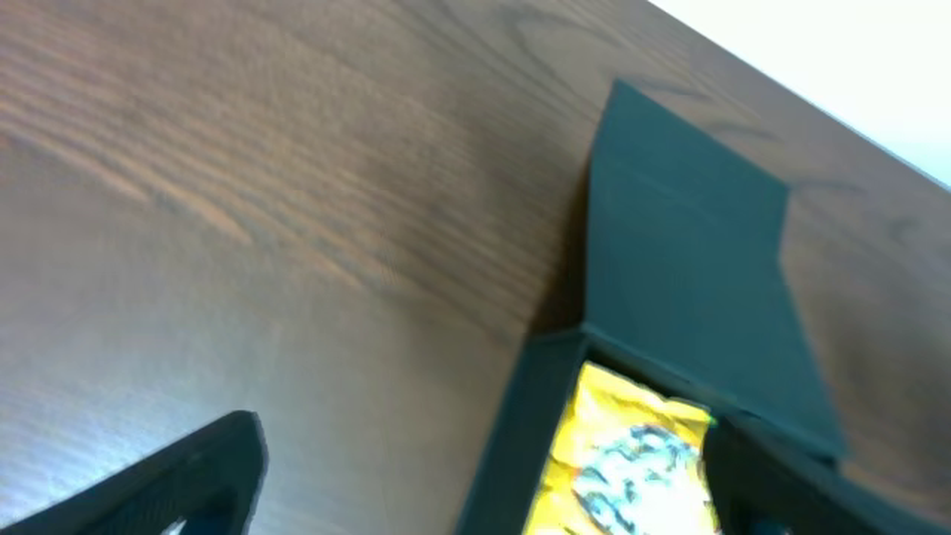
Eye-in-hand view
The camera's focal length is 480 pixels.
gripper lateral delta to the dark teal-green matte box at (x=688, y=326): Right by 5.2 inches
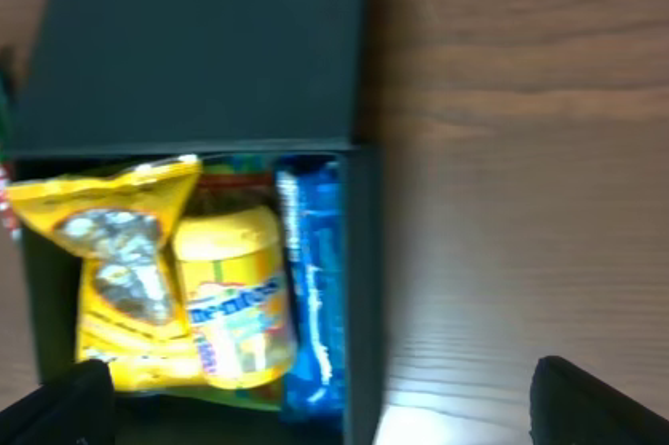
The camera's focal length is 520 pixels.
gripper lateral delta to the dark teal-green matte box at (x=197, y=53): Left by 2.5 inches
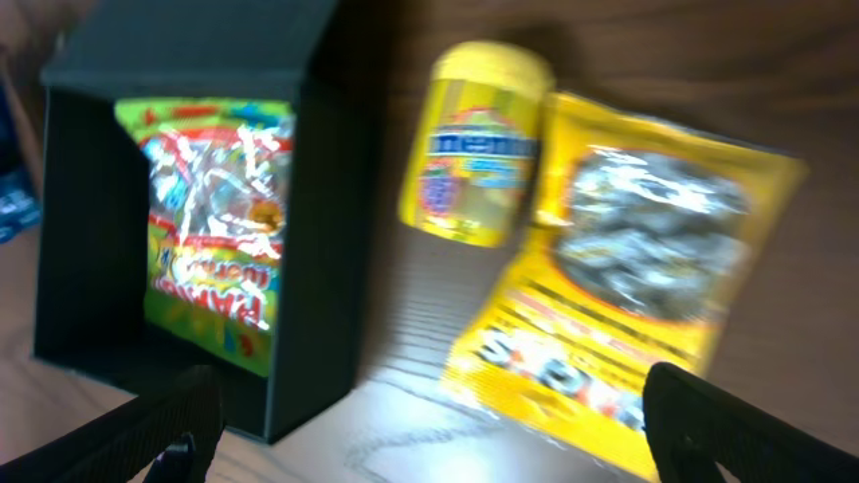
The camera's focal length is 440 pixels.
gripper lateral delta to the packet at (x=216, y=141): Left by 5.3 inches
